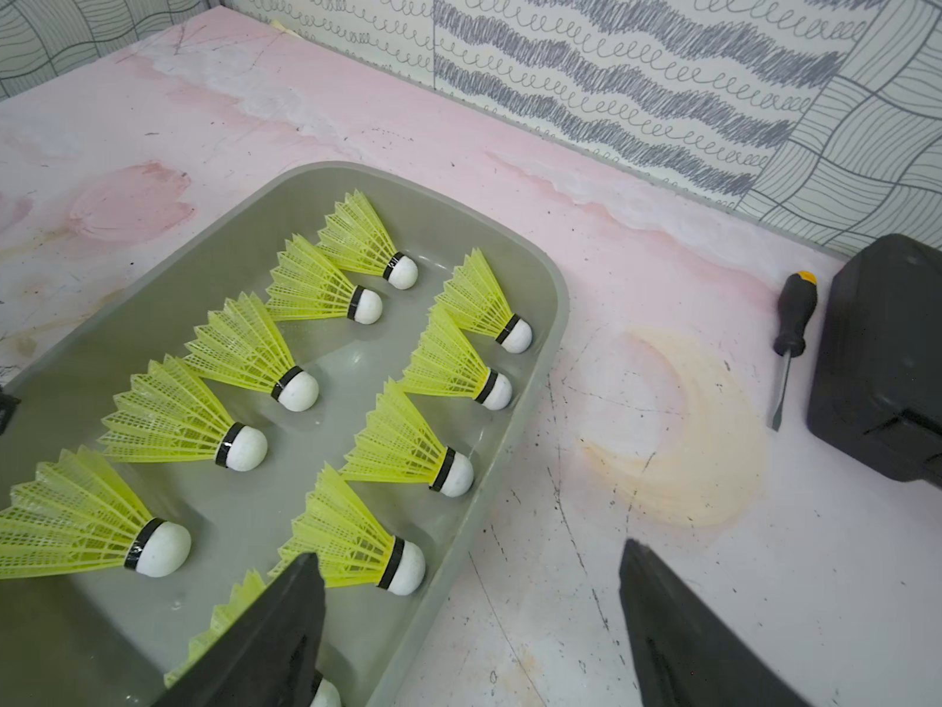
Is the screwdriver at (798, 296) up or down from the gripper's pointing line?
down
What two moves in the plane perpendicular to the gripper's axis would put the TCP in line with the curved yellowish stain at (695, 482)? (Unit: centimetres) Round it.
16 to the right / 12 down
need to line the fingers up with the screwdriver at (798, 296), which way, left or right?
right
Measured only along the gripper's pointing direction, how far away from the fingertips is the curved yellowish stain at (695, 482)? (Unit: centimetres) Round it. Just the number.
15
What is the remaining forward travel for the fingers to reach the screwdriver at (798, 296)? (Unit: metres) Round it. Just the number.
0.27
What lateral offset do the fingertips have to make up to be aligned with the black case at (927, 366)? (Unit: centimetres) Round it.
30 to the right
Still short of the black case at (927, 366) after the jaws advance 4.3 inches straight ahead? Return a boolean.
True
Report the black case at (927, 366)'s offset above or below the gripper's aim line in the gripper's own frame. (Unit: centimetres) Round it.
4 down
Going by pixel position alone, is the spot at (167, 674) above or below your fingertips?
Below
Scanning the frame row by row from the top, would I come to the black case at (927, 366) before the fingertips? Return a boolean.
True
